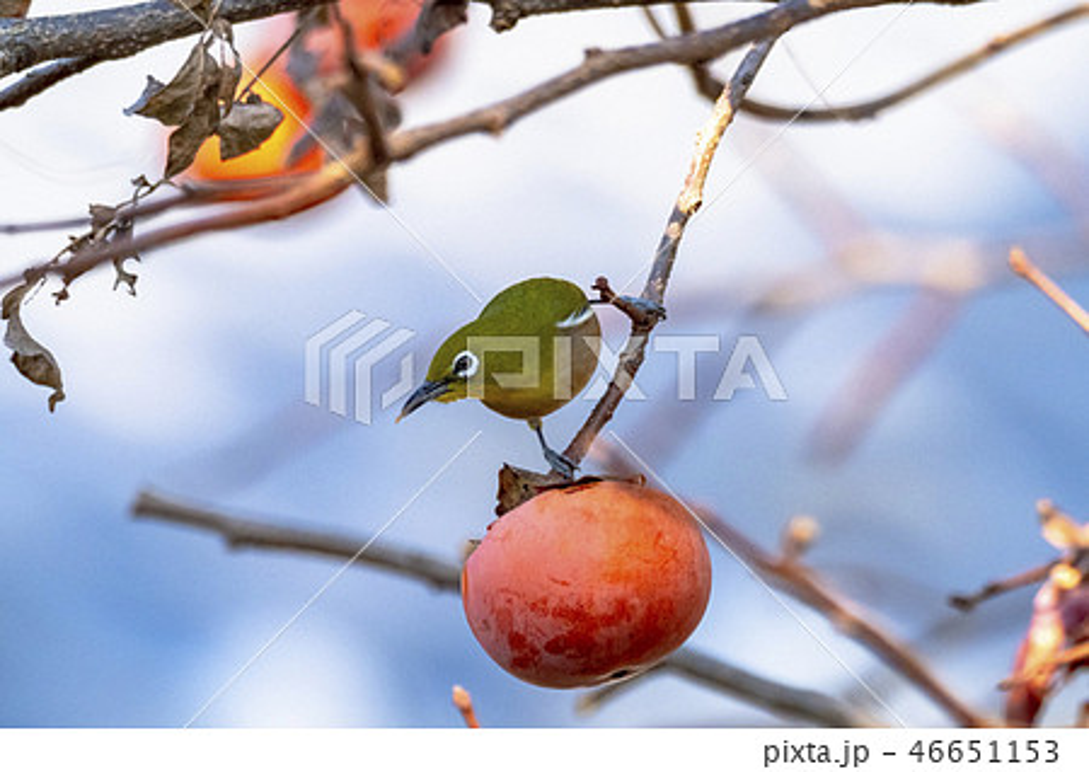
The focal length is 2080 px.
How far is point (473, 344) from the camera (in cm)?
66.8
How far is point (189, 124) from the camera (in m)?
0.587
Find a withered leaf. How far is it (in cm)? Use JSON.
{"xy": [192, 134], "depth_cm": 58.7}
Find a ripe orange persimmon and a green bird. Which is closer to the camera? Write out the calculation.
Ripe orange persimmon: at (586, 584), depth ≈ 51.5 cm
Green bird: at (519, 356), depth ≈ 66.0 cm
Compare the depths: 51.5 < 66.0
Closer to the camera: ripe orange persimmon
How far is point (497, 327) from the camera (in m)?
0.667
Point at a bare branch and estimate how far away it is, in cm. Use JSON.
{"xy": [446, 579], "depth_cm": 69.7}
